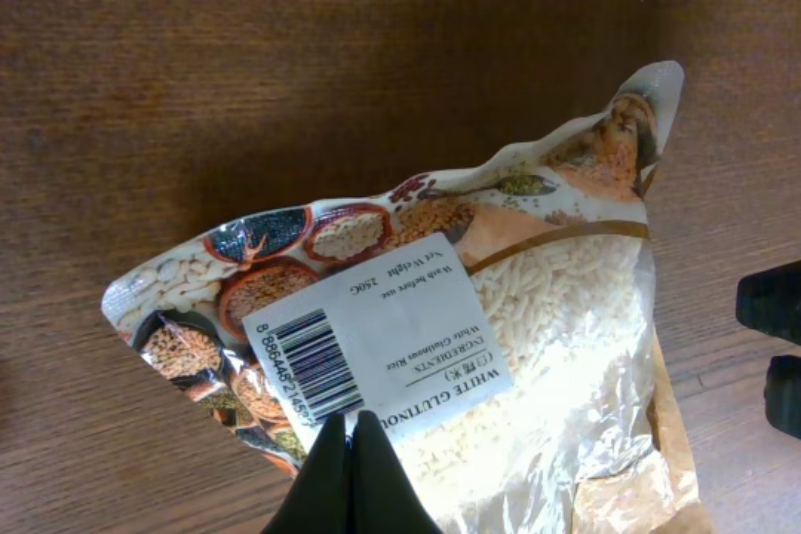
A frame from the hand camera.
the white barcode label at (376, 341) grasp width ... 4.9 cm
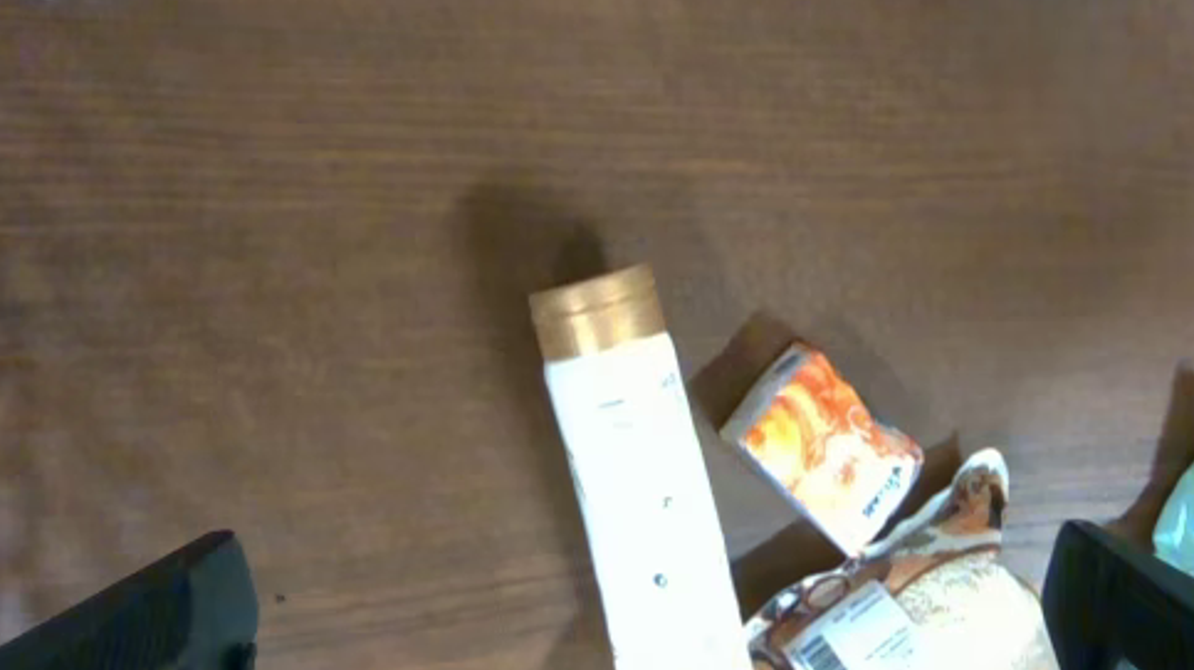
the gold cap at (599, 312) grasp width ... 2.5 cm
